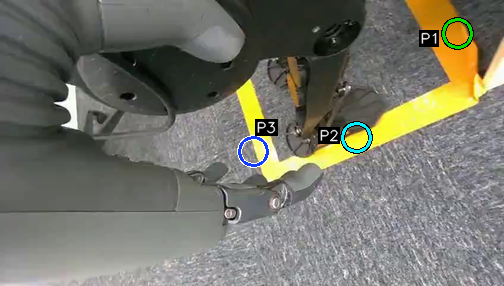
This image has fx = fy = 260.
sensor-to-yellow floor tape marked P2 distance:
53.0 cm
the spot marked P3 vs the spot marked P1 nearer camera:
The spot marked P1
